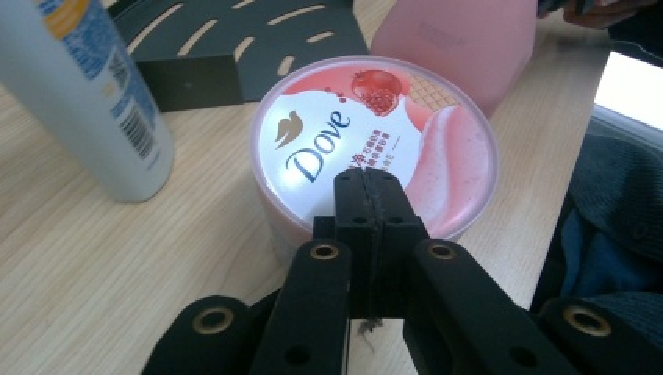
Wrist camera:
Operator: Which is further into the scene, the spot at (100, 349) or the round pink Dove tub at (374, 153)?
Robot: The spot at (100, 349) is deeper.
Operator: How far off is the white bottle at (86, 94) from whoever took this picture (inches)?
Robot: Somewhere near 5.3 in.
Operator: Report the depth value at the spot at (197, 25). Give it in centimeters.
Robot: It's about 28.0 cm away.
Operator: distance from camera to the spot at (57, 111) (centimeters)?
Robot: Roughly 13.3 cm from the viewpoint.
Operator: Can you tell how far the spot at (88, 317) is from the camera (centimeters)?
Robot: Approximately 15.7 cm.
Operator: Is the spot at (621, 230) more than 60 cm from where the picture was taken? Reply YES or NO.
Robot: NO
